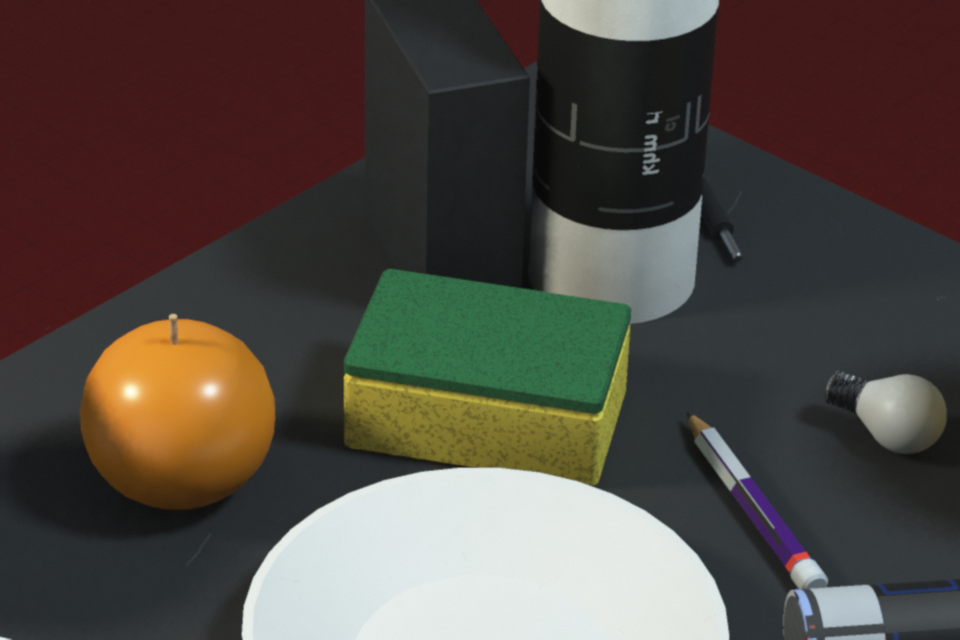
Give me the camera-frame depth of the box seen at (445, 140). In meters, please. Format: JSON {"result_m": 0.936}
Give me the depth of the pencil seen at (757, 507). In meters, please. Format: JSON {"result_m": 0.888}
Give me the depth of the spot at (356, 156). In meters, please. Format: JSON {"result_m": 2.406}
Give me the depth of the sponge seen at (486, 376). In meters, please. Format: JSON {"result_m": 0.893}
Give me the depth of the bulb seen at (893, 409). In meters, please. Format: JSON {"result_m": 0.910}
